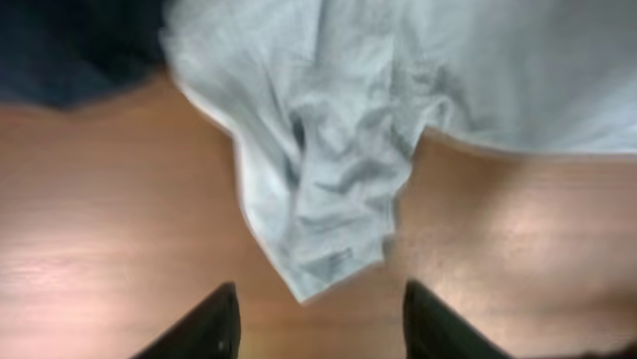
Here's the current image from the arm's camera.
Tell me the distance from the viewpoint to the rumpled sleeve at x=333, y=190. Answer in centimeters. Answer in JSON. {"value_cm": 24.6}
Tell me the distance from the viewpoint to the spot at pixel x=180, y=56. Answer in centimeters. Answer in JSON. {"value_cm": 20.7}
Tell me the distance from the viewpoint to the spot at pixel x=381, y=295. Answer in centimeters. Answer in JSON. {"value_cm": 28.0}
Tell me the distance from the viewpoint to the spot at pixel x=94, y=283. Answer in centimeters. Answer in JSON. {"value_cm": 24.9}
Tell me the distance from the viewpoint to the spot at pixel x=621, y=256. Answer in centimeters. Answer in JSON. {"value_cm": 29.5}
